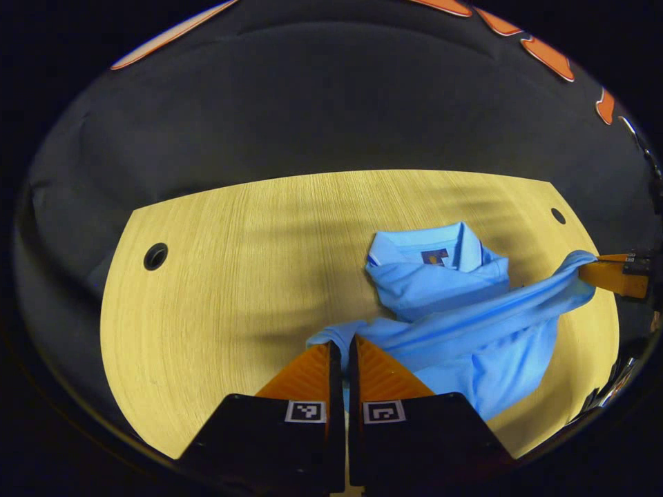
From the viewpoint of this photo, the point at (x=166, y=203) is 37.0 centimetres away.
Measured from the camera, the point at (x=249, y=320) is 28.7 centimetres away.
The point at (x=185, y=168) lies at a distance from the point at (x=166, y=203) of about 14.4 centimetres.
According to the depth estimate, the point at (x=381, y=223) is 35.1 centimetres from the camera.
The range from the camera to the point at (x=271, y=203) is 39.4 centimetres.
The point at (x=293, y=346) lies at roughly 25.5 centimetres from the camera.
